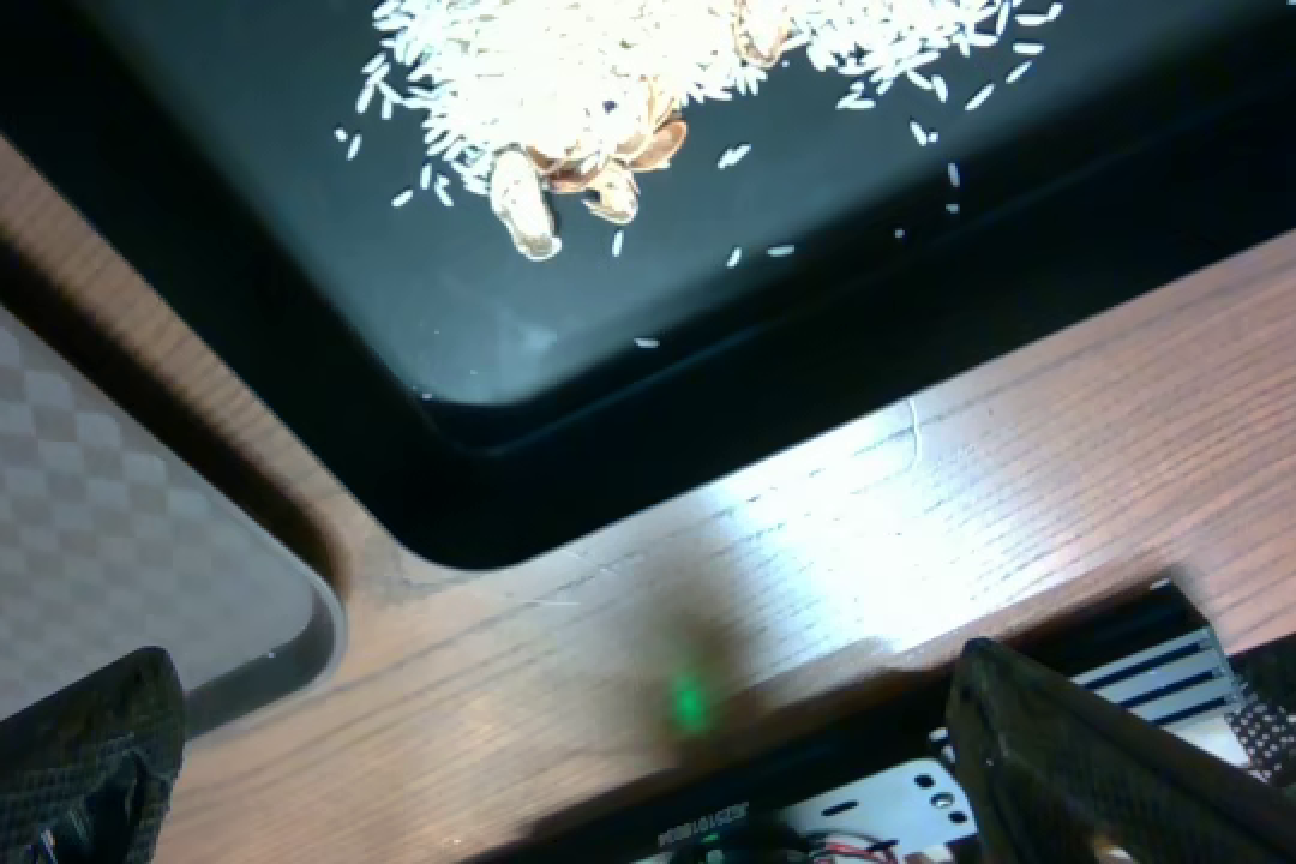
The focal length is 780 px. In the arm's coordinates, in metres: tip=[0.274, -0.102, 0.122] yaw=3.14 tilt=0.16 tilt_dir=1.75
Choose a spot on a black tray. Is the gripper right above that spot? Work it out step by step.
Black tray: pixel (1141, 159)
Going straight down, the gripper lands at: (538, 284)
Gap right in the picture ≈ 0.143 m
Gap up in the picture ≈ 0.034 m
Picture right, in the arm's axes = (cos(yaw), sin(yaw)) = (cos(3.14), sin(3.14)) = (-1.000, 0.002)
Picture up, in the arm's axes = (-sin(yaw), cos(yaw)) = (-0.002, -1.000)
Move = gap right × picture right + gap up × picture up = 0.143 × (-1.000, 0.002) + 0.034 × (-0.002, -1.000) = (-0.143, -0.034) m
Goal = tip + move = (0.274, -0.102) + (-0.143, -0.034) = (0.131, -0.136) m
Length of the move = √((-0.143)² + (-0.034)²) = 0.147 m
Lined up (within 0.02 m)? 0.147 ≥ 0.02, so no
